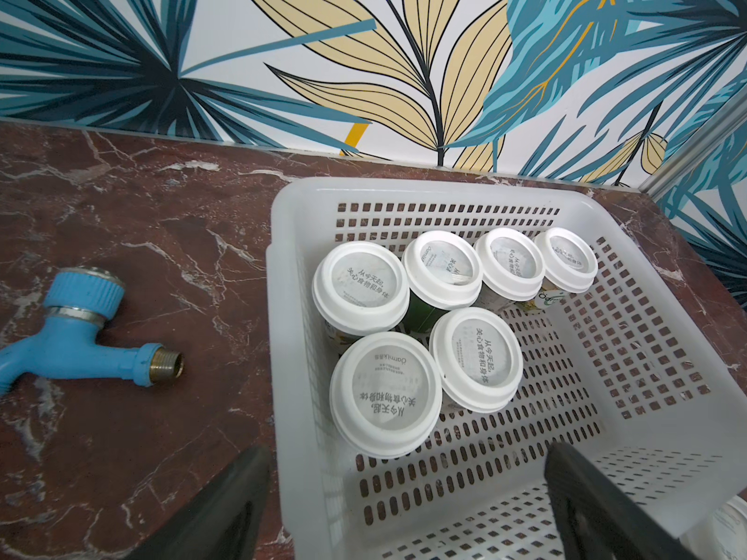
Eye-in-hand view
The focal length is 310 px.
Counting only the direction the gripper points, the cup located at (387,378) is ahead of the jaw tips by 9 cm.
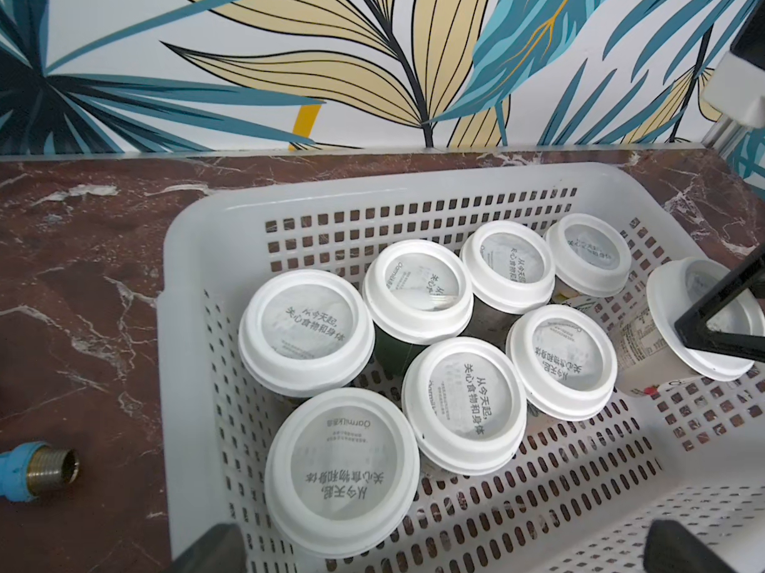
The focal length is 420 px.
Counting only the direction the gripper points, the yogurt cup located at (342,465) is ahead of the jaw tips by 8 cm.
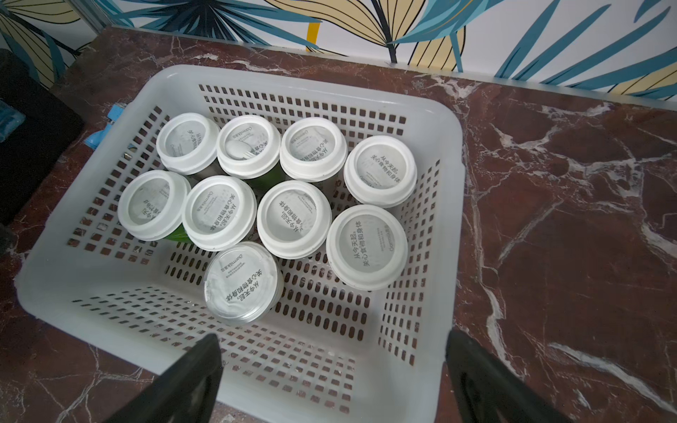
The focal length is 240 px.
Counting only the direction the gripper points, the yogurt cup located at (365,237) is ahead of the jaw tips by 12 cm.
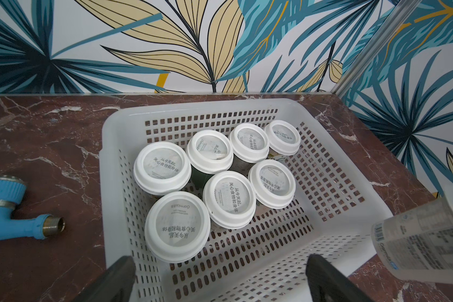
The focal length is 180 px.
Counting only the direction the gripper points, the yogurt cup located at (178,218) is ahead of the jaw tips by 9 cm.
